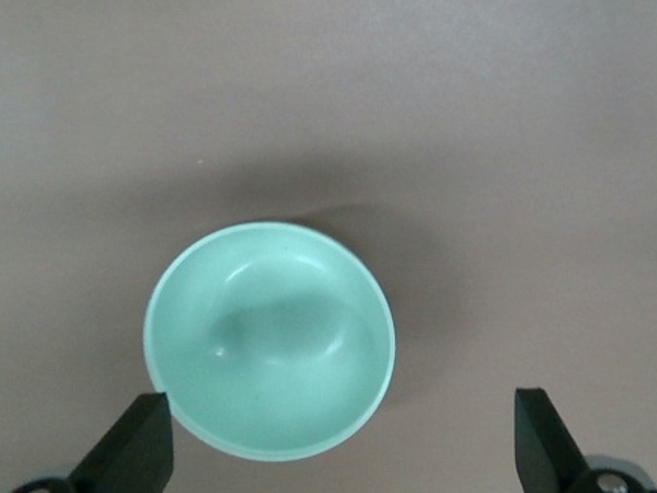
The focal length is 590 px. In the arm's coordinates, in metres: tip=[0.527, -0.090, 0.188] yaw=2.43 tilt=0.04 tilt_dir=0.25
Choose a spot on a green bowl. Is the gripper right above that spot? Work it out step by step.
Green bowl: at (268, 330)
Where the gripper would land: (367, 243)
Offset right in the picture ≈ -0.061 m
Offset up in the picture ≈ -0.052 m
Picture right, in the arm's axes = (cos(yaw), sin(yaw)) = (cos(2.43), sin(2.43)) = (-0.757, 0.653)
Picture up, in the arm's axes = (-sin(yaw), cos(yaw)) = (-0.653, -0.757)
Move = offset right × picture right + offset up × picture up = -0.061 × (-0.757, 0.653) + (-0.052) × (-0.653, -0.757) = (0.080, 0.000) m
Target = tip + move = (0.527, -0.090) + (0.080, 0.000) = (0.607, -0.090) m
Distance to move = √(0.080² + 0.000²) = 0.080 m
Lined up (within 0.02 m)? 0.080 ≥ 0.02, so no
